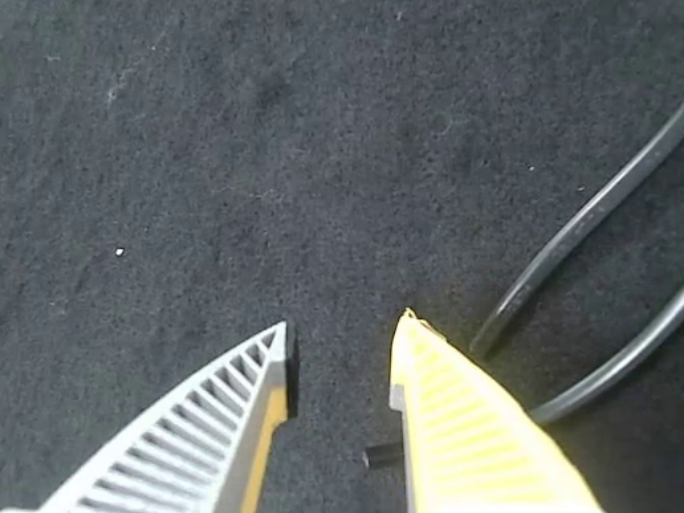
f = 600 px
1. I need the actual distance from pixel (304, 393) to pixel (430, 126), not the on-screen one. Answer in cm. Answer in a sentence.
The estimated distance from pixel (430, 126) to pixel (304, 393) is 7.6cm.
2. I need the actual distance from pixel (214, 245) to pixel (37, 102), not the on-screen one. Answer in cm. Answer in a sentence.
The estimated distance from pixel (37, 102) to pixel (214, 245) is 8.6cm.
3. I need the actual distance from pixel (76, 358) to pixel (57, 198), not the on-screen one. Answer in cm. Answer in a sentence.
The estimated distance from pixel (57, 198) to pixel (76, 358) is 5.1cm.
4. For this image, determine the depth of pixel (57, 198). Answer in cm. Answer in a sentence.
As far as I can tell, pixel (57, 198) is 18.9cm from the camera.
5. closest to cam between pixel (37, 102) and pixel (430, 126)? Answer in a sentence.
Of the two, pixel (37, 102) and pixel (430, 126), the one nearest the camera is pixel (430, 126).
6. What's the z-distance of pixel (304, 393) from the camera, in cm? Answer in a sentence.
Measured from the camera, pixel (304, 393) is 15.6cm away.
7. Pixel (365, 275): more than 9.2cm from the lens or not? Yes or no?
yes
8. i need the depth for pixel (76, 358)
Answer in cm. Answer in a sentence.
Measured from the camera, pixel (76, 358) is 17.8cm away.
